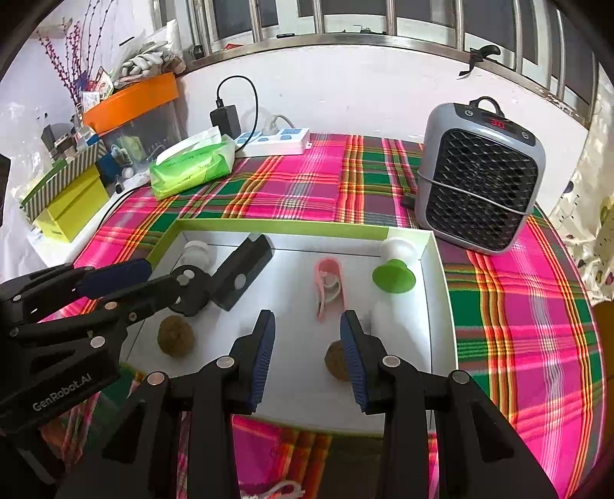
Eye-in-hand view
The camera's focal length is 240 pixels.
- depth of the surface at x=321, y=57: 13.3 in.
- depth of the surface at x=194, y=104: 18.6 in.
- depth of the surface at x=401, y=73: 12.5 in.
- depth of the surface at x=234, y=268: 6.9 in.
